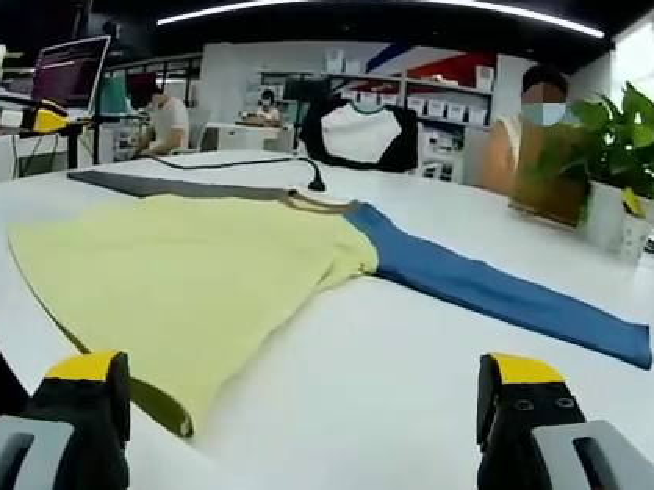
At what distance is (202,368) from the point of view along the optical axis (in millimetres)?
163

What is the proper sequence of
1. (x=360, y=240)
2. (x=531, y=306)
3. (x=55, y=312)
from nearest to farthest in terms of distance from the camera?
(x=55, y=312) < (x=531, y=306) < (x=360, y=240)

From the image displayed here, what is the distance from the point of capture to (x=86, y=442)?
2.08 inches

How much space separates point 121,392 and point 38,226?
34.3 centimetres

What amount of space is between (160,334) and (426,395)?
162mm

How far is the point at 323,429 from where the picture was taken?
0.467ft

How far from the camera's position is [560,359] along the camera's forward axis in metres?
0.199

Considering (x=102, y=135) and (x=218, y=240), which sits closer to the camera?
(x=218, y=240)

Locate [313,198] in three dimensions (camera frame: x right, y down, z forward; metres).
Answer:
(-0.023, -0.082, 0.575)

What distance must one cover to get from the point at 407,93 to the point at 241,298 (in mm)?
5204

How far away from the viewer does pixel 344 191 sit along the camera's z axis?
0.690m

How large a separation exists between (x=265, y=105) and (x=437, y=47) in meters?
2.948

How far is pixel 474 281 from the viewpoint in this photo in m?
0.317

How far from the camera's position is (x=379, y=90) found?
487.5 centimetres

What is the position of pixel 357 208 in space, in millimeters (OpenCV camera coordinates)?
(46, -53, 492)

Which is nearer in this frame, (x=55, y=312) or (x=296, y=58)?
(x=55, y=312)

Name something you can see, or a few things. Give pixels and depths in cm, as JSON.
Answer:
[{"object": "yellow shirt", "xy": [191, 279], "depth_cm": 25.4}, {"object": "white table", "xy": [402, 415], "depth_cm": 15.5}]

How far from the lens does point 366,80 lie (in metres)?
4.916
